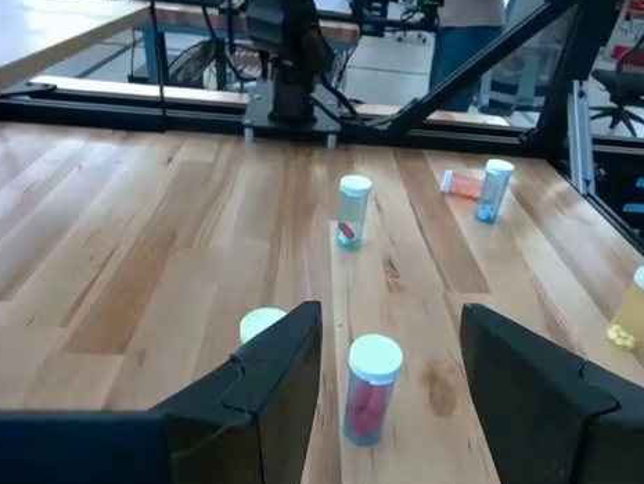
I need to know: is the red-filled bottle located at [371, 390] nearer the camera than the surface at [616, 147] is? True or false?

true

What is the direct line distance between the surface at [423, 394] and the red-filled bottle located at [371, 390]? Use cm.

7.3 centimetres

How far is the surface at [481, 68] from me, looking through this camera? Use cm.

54.7 centimetres

